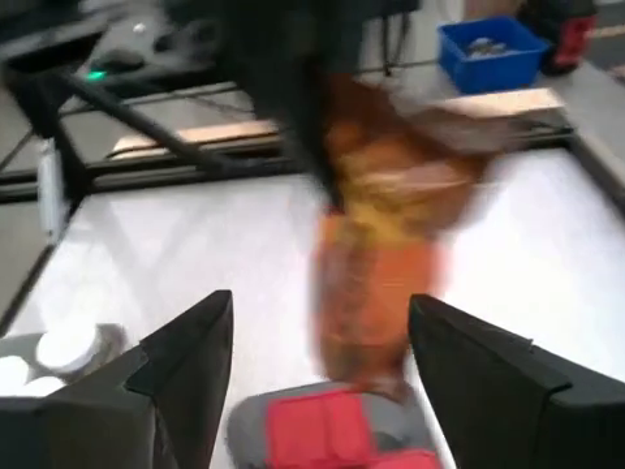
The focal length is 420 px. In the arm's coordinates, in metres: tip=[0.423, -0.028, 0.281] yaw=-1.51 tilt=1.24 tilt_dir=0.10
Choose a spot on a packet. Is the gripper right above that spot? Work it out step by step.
Packet: at (375, 261)
Where the gripper would land: below the picture
Error right in the picture ≈ 0.016 m
Error up in the picture ≈ 0.023 m
Picture right, in the arm's axes = (cos(yaw), sin(yaw)) = (cos(-1.51), sin(-1.51)) = (0.061, -0.998)
Picture up, in the arm's axes = (-sin(yaw), cos(yaw)) = (0.998, 0.061)
Move = error right × picture right + error up × picture up = 0.016 × (0.061, -0.998) + 0.023 × (0.998, 0.061) = (0.024, -0.015) m
Goal = tip + move = (0.423, -0.028) + (0.024, -0.015) = (0.447, -0.043) m
Distance to move = √(0.024² + (-0.015)²) = 0.028 m
Lined up (within 0.02 m)? 0.028 ≥ 0.02, so no
